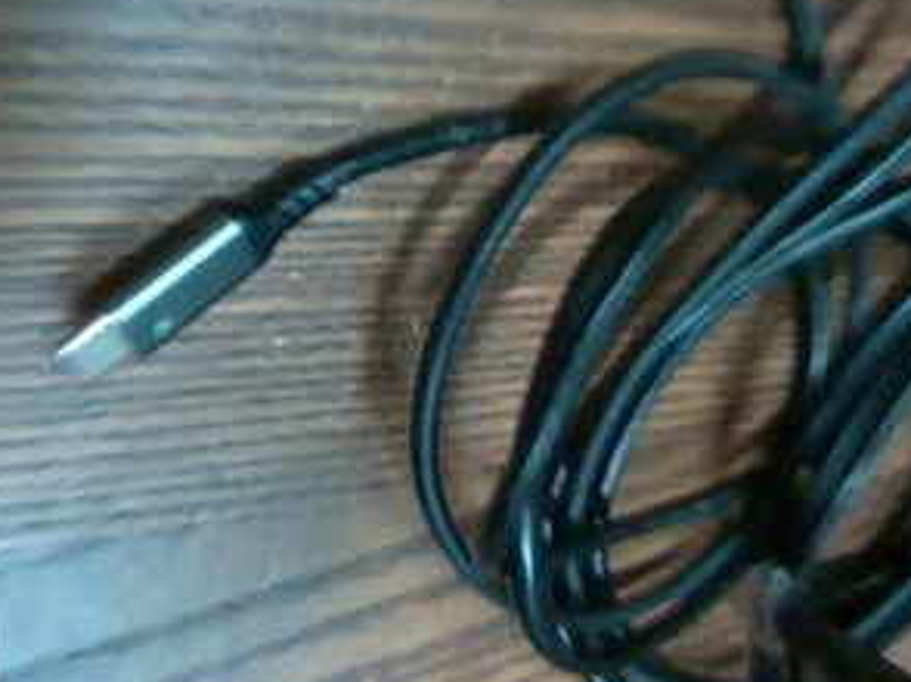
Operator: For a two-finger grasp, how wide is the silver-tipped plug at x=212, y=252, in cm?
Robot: Maybe 1.2 centimeters.
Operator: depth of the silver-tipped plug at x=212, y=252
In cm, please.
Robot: Depth: 14.1 centimeters.
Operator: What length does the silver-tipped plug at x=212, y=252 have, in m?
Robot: 0.033 meters.
